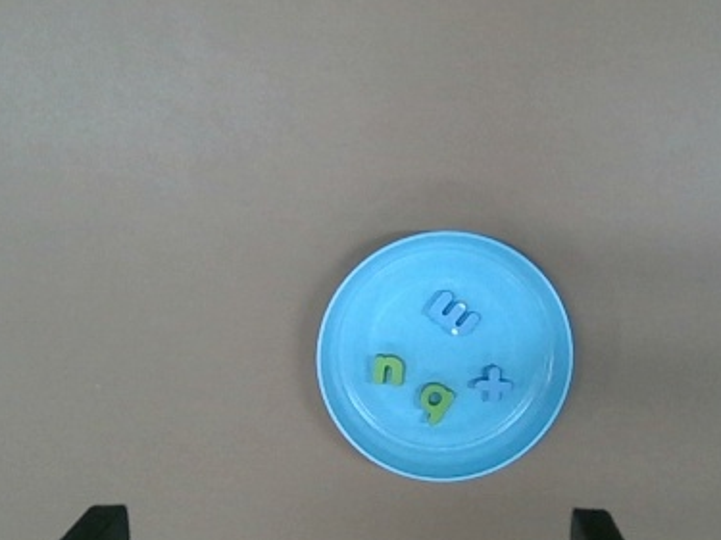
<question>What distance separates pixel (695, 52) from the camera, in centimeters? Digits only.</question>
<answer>57.3</answer>
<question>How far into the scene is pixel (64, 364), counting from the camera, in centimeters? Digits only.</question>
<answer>60.6</answer>
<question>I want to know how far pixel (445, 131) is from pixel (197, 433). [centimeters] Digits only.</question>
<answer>31.5</answer>
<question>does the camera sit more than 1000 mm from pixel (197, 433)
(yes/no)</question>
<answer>no</answer>
